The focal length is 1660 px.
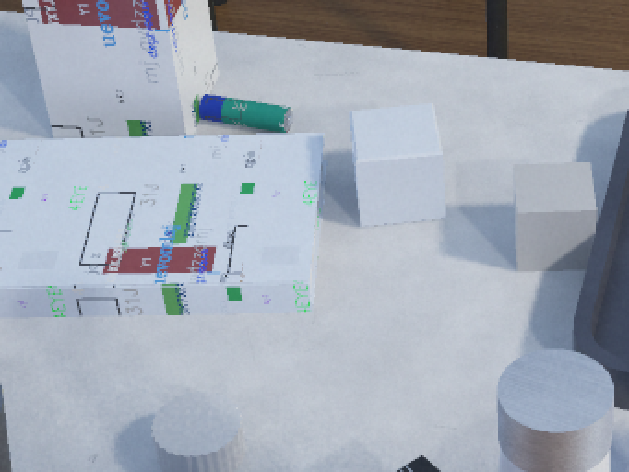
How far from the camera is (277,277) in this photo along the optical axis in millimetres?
787

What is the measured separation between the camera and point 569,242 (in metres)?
0.791

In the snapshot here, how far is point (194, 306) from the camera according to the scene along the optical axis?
0.798 m

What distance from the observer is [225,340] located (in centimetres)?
78.5

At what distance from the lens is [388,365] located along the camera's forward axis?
763mm

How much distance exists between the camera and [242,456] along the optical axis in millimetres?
725

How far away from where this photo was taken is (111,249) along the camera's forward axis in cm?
81.3

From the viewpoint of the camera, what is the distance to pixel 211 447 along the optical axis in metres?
0.708
